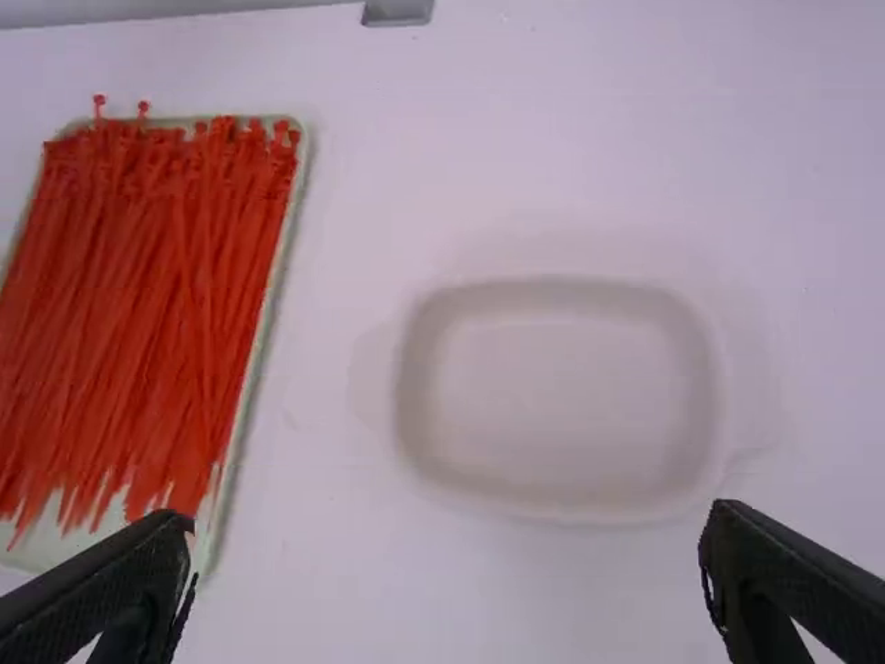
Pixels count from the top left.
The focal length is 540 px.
Please estimate how far the shallow white dish at (557,397) lies ahead of the gripper tips along its pointing axis. I need it in cm. Digits only. Answer: 22.3
Estimate the left/right move needed to align the gripper with the shallow white dish at (557,397). I need it in cm. Digits only. Count left as positive. Answer: -7.0
